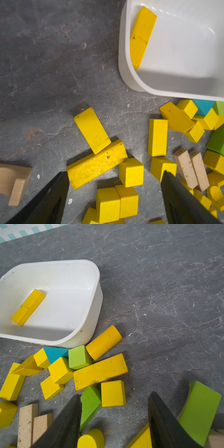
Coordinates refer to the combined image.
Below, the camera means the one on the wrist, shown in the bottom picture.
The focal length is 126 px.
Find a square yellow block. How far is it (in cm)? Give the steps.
Position in the image: (112, 393)
Opposite edges: (101, 394), (125, 392)
Span in pixels = √((125 − 101)² + (394 − 392)²) = 24 px
True span ≈ 3.3 cm
Depth = focal length × true span / span in pixels = 126 × 3.3 / 24 = 17.3 cm
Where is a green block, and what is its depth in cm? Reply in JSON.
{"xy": [90, 402], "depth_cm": 17.8}
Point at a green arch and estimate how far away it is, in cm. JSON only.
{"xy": [198, 410], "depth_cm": 14.7}
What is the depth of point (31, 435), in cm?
19.4
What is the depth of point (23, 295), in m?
0.330
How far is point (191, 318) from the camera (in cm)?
21.9
